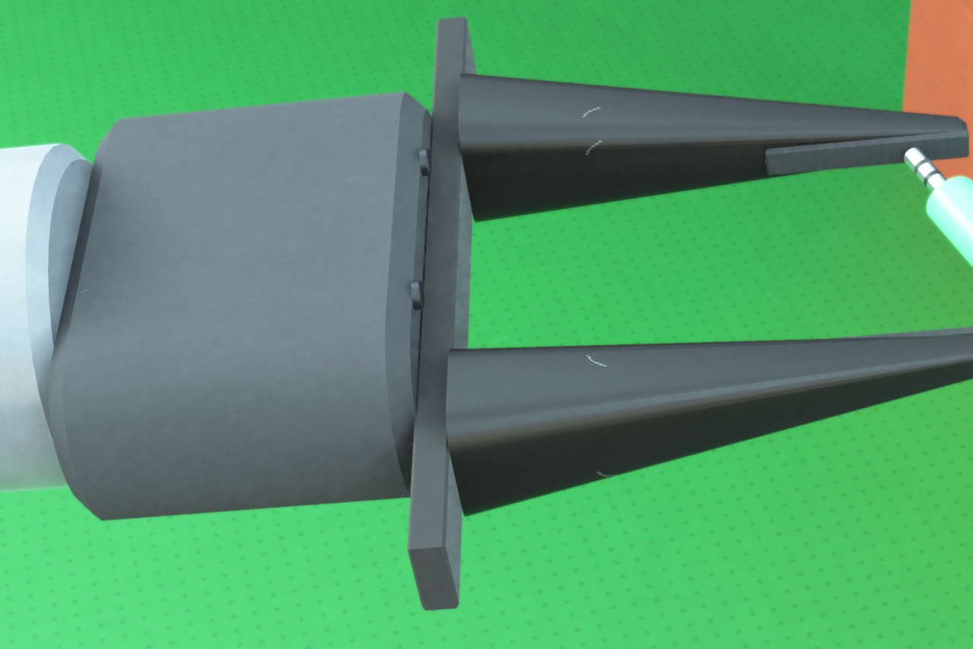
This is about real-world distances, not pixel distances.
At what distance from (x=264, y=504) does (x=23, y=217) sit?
0.063m

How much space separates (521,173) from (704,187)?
34 millimetres

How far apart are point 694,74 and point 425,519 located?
2261mm

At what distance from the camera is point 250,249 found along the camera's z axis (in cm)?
39.1

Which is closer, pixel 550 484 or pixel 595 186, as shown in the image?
pixel 550 484

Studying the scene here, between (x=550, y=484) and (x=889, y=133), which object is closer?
(x=550, y=484)

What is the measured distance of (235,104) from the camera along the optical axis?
255.9 centimetres

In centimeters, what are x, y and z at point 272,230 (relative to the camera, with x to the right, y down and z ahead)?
(-3.7, -1.6, 39.3)

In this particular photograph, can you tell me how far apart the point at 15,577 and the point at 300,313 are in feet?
5.186

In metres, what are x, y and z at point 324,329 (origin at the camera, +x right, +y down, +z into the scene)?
(-0.026, 0.001, 0.375)

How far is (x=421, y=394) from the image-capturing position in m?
0.376

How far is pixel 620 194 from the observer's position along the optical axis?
42.4cm

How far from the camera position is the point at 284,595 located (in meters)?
1.872

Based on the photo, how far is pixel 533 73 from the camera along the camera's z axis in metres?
2.598

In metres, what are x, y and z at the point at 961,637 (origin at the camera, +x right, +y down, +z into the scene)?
(0.375, 0.247, 1.806)

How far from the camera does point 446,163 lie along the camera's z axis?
0.416 metres

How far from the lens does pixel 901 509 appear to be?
1938 mm

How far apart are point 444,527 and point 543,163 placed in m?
0.090

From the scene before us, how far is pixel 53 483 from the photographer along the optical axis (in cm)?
40.4

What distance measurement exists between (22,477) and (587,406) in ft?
0.341

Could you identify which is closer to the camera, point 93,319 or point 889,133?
point 93,319
